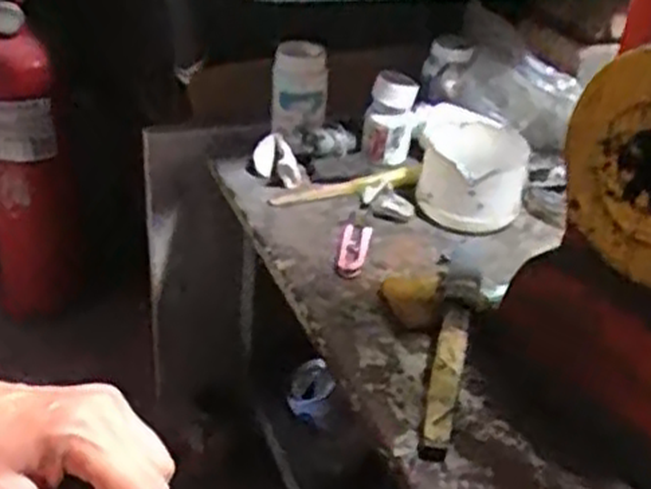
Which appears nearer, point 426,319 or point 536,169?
point 426,319

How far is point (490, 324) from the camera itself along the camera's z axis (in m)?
0.584

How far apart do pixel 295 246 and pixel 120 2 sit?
0.554 metres

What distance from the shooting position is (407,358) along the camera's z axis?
0.564 m

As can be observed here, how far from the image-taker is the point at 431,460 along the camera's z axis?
49.1 cm

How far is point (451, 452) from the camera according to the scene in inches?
19.37

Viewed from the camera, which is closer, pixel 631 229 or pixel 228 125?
pixel 631 229

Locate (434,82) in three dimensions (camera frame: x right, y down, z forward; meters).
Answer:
(0.104, -0.154, 0.795)

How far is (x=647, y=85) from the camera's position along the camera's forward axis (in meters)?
0.484

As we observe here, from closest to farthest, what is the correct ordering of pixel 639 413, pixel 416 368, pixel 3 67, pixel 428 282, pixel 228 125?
pixel 639 413, pixel 416 368, pixel 428 282, pixel 228 125, pixel 3 67

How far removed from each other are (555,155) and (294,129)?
238mm

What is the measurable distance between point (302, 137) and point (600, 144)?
1.111 feet

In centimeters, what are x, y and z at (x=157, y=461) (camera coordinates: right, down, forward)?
(-7.6, 9.8, 38.2)

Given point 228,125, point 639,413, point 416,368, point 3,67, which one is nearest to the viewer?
point 639,413

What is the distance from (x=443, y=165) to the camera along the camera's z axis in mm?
707

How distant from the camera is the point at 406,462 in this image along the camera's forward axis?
0.492 meters

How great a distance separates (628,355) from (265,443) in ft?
1.481

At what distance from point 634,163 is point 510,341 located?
15.3cm

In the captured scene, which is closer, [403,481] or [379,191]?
[403,481]

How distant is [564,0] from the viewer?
84.0cm

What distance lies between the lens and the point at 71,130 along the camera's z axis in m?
1.211

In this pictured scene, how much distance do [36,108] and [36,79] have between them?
0.109 ft

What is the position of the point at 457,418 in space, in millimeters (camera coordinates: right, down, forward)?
(84, 112, 534)
